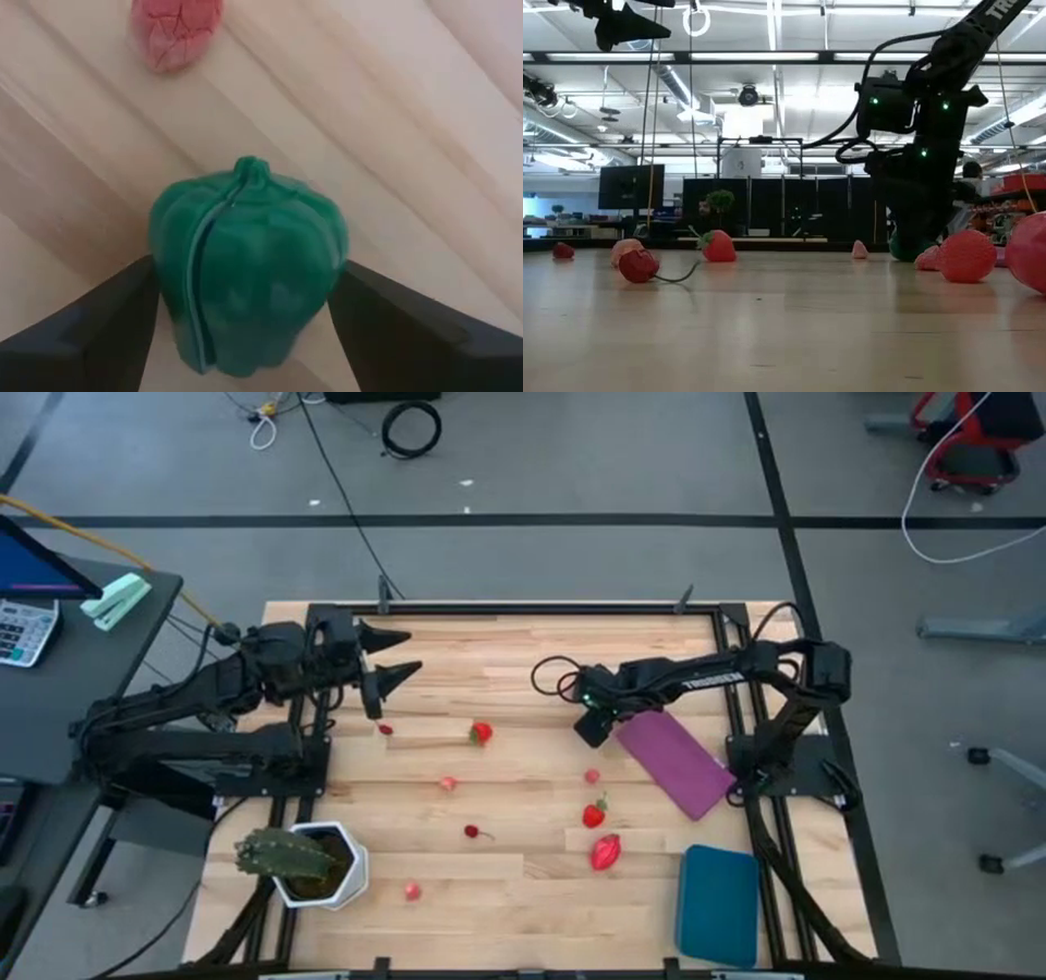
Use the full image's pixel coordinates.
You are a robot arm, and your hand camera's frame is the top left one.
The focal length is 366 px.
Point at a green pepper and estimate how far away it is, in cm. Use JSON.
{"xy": [245, 280], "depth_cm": 8.2}
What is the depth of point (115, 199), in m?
0.115
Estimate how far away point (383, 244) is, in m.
0.125
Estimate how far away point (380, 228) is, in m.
0.125
